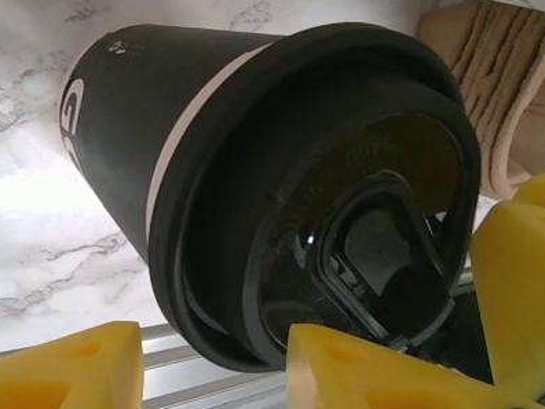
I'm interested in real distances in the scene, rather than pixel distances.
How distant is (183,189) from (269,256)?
2.2cm

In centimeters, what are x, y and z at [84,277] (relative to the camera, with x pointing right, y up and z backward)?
(-8.0, -3.1, -22.4)

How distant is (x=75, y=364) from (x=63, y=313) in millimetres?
166

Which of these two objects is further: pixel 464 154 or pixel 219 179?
pixel 464 154

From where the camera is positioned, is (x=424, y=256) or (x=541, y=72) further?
(x=541, y=72)

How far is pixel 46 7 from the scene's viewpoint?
0.563ft

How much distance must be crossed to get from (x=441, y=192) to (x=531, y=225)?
0.024 m

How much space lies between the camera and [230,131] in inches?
4.01

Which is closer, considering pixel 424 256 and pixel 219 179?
pixel 219 179

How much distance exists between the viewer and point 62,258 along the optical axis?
0.213 metres

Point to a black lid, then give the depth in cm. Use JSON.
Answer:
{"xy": [324, 198], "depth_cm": 10.9}

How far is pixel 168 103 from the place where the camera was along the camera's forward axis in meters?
0.114

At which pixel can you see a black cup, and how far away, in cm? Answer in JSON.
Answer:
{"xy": [172, 157], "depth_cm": 10.3}

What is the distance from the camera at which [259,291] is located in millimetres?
106

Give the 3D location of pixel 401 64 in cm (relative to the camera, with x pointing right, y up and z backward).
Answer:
(2.9, 3.2, -12.3)

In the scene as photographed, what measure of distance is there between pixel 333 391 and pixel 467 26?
0.764 ft

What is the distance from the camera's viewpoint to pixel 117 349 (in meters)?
0.078

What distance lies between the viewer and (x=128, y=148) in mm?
122

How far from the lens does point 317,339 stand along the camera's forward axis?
8.5 cm
